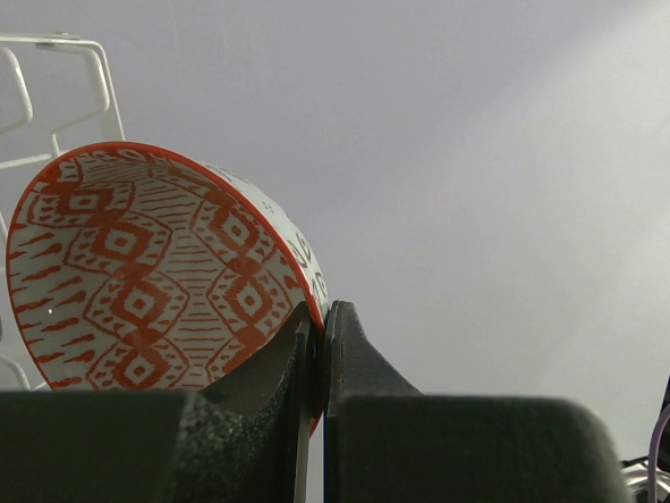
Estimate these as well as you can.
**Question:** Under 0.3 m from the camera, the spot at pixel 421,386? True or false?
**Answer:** false

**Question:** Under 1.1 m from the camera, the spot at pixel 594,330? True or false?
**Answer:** true

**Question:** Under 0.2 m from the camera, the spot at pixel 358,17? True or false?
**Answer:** false

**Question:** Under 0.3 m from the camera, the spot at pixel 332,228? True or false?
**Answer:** false

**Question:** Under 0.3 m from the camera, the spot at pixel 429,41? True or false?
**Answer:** false

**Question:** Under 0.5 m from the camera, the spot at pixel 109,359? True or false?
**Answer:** true

